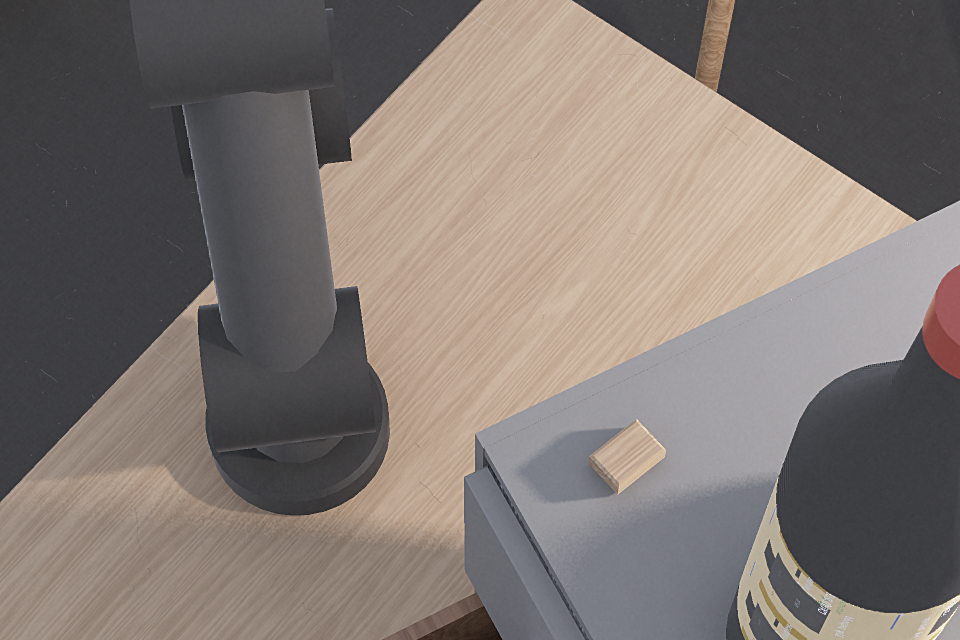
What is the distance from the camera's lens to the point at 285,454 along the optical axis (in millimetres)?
1383

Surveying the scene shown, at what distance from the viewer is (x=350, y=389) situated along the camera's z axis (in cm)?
130.2

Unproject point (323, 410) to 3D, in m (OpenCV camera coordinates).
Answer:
(-0.103, 0.060, 1.307)

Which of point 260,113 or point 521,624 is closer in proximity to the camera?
point 521,624

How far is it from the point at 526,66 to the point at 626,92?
0.083 m

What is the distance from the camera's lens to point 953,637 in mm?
814

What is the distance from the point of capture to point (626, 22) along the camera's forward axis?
2506 mm

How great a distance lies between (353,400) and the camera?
1306 millimetres

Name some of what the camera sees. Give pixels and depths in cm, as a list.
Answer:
- block (627, 456): 83.9 cm

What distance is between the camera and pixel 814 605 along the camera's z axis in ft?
2.237

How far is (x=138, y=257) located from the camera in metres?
2.352

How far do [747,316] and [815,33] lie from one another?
168.7 centimetres

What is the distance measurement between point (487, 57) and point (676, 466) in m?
0.796

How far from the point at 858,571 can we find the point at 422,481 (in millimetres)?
807

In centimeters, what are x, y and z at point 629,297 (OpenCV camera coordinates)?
(11.3, -1.7, 149.4)

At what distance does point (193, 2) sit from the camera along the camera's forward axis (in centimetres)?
111.1

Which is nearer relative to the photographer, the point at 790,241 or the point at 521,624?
the point at 521,624

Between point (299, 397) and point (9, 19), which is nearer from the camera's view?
point (299, 397)
